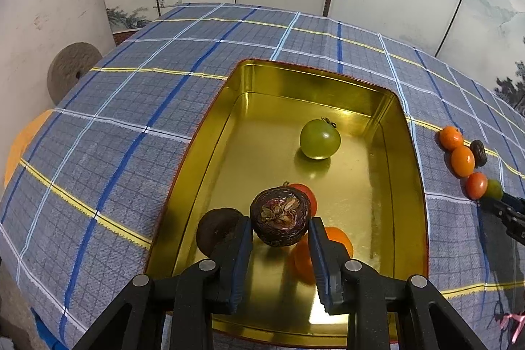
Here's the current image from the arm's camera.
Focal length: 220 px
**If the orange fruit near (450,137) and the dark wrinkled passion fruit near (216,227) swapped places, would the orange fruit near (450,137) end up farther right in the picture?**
no

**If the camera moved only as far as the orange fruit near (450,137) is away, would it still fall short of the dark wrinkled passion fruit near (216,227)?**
no

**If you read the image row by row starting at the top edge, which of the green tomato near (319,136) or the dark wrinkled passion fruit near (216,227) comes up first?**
the green tomato

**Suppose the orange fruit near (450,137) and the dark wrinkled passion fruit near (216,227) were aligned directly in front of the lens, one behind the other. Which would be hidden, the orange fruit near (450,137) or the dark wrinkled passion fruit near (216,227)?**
the orange fruit

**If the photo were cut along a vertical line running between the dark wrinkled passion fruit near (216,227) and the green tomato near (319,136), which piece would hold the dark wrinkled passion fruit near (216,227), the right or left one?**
left

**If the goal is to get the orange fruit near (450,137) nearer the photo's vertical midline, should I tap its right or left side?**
right

